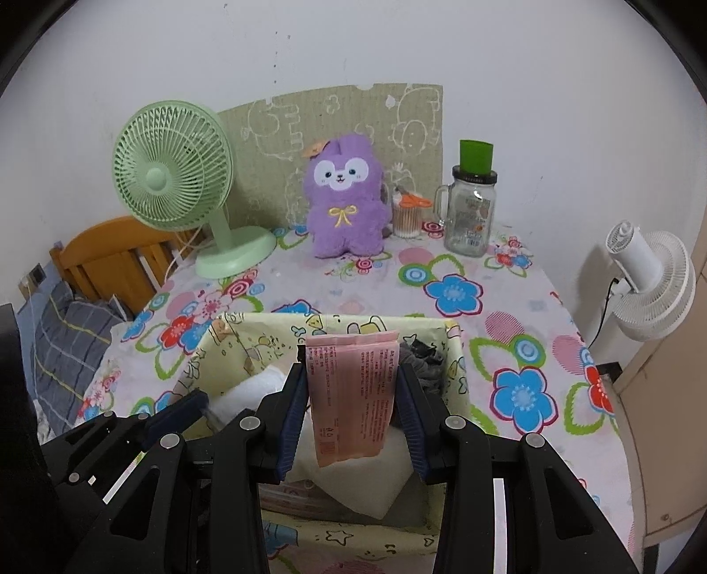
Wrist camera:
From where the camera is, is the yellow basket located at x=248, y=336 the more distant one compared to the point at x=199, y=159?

nope

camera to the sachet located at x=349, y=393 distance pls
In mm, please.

about 116 mm

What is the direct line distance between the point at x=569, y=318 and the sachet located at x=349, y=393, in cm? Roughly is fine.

about 35 cm

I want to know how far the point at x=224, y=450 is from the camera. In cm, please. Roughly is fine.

about 6 cm

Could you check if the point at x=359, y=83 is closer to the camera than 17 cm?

nope

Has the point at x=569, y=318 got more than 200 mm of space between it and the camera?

yep

